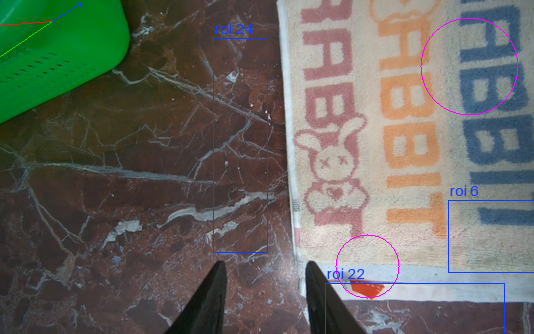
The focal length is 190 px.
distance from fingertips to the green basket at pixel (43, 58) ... 22.1 cm
